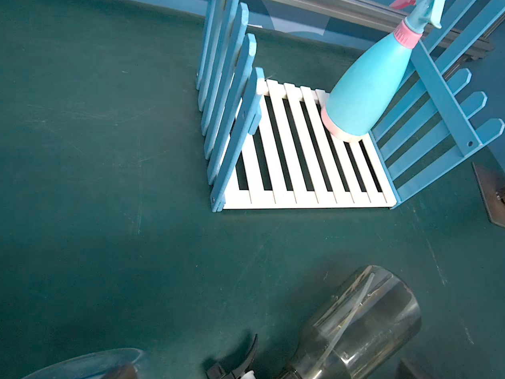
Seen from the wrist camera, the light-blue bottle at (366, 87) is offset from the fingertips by 13.4 cm to the right.
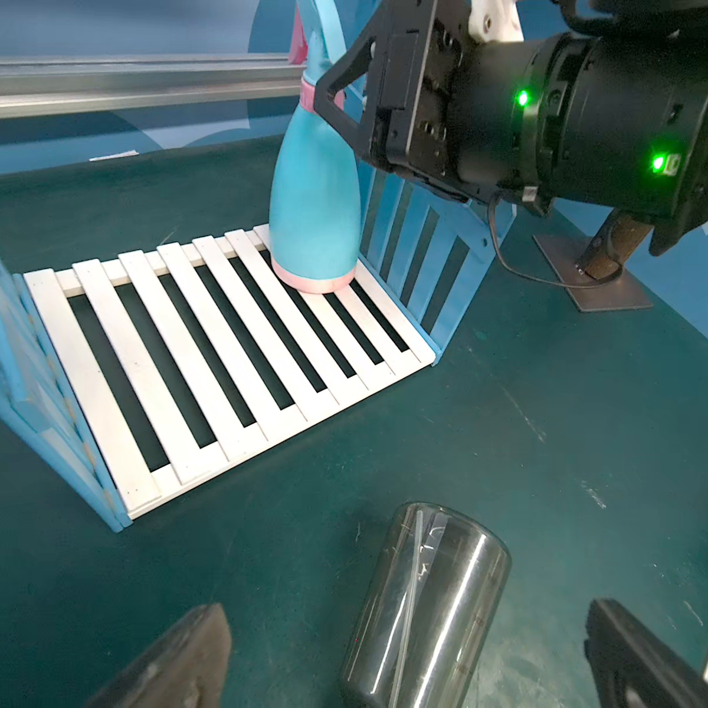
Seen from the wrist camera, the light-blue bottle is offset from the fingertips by 7.3 cm to the left.
